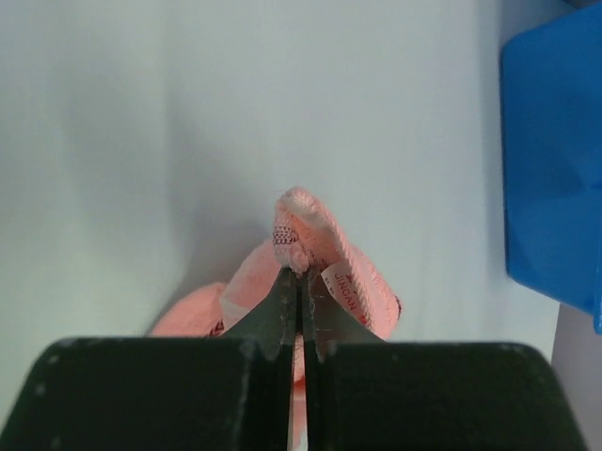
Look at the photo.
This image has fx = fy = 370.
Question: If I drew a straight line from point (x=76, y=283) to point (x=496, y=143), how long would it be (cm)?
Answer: 46.4

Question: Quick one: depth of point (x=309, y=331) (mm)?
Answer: 81

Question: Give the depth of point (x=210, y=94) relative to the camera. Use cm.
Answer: 24.6

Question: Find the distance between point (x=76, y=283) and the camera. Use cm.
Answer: 22.1

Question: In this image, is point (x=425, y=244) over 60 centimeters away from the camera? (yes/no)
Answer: No.

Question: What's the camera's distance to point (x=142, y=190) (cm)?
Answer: 23.3

